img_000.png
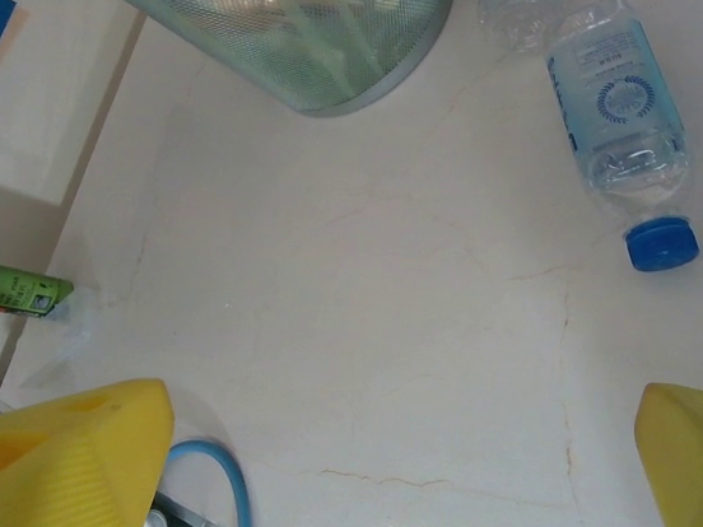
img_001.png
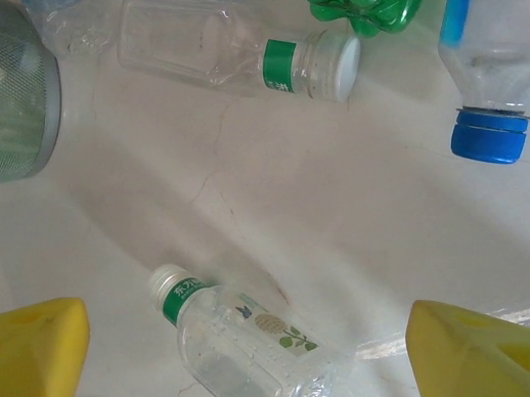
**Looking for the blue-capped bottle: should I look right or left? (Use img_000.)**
Right.

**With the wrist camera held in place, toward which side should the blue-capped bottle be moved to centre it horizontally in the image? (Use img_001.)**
Right.

